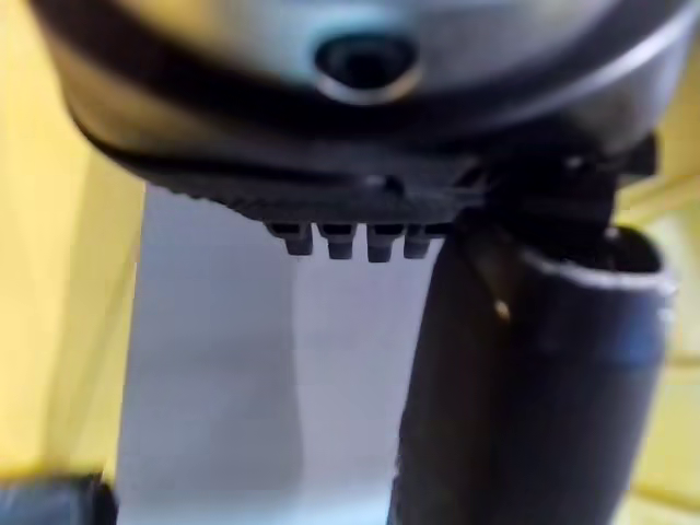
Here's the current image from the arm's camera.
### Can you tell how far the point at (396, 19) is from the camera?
0.041 m.

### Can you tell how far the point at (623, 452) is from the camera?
0.044 m.

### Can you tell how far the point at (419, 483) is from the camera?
0.063 m.

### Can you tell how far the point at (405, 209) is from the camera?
0.076 m.

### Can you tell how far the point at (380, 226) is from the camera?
0.099 m.

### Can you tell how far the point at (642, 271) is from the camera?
0.042 m.

